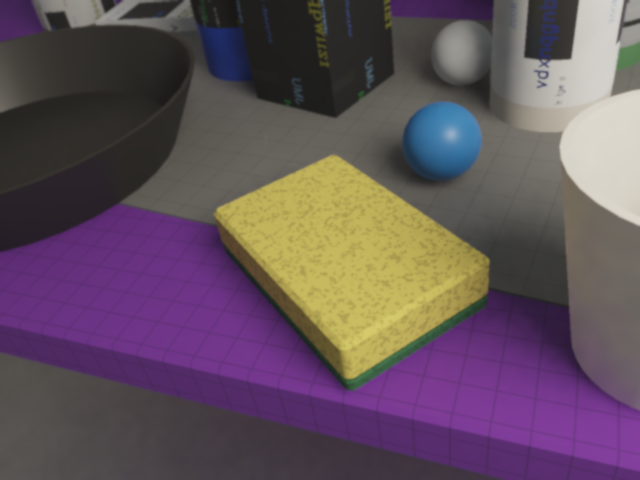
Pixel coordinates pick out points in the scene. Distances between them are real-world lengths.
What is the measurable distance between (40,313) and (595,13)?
303 millimetres

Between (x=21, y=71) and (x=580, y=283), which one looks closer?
(x=580, y=283)

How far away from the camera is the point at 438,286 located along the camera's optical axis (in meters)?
0.220

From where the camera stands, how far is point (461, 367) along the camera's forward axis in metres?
0.224

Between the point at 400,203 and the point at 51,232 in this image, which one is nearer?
the point at 400,203

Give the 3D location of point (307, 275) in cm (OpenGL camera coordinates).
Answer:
(-0.5, -1.4, -23.5)

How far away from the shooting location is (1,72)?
1.492 feet

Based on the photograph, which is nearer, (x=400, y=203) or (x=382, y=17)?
(x=400, y=203)

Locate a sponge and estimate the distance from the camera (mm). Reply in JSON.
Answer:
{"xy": [352, 267], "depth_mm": 235}

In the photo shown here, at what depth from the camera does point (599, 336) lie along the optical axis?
19.1 cm

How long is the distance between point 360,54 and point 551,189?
15.4 centimetres

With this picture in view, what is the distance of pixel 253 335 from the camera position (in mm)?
251

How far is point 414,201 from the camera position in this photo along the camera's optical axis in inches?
12.01

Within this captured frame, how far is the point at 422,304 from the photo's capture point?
21.7 centimetres

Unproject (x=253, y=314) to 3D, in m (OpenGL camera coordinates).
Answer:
(-0.029, -0.032, -0.261)

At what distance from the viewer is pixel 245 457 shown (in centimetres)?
88.3

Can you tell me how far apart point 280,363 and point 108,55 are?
1.050 feet

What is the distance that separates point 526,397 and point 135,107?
13.15 inches
